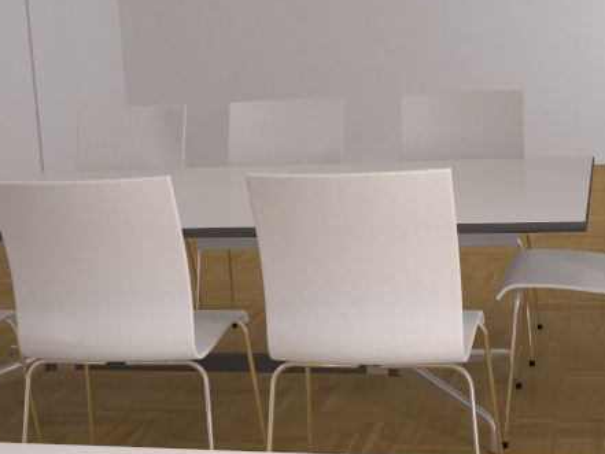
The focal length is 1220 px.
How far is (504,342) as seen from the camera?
15.0 ft

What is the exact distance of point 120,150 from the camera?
5.03 m

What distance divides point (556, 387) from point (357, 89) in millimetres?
5442

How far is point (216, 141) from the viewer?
9585 mm

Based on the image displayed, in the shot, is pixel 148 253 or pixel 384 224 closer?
pixel 384 224

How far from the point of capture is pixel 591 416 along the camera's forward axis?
3.75 metres

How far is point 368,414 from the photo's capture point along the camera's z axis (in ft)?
12.8

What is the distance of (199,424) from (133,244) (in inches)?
44.8

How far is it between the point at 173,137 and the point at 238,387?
1196 millimetres

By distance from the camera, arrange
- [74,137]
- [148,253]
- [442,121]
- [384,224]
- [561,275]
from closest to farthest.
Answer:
[384,224] < [148,253] < [561,275] < [442,121] < [74,137]

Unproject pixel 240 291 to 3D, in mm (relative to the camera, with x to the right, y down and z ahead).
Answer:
(-287, 298, 5673)

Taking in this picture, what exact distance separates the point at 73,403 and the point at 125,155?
4.01 feet

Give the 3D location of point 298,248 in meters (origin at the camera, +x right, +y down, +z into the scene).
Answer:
(-0.01, 0.05, 2.84)

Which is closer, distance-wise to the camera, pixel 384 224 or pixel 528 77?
pixel 384 224

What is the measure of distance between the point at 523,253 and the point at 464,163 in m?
0.46

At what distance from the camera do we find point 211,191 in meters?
3.94

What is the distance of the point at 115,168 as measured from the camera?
16.5 feet

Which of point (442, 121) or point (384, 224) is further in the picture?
point (442, 121)

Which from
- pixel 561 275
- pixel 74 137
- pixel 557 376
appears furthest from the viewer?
pixel 74 137

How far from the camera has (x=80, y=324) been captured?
303 cm

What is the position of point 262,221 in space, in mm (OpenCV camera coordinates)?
(-93, -13, 2844)

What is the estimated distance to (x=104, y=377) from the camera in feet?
14.7

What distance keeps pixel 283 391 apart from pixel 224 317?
3.07ft
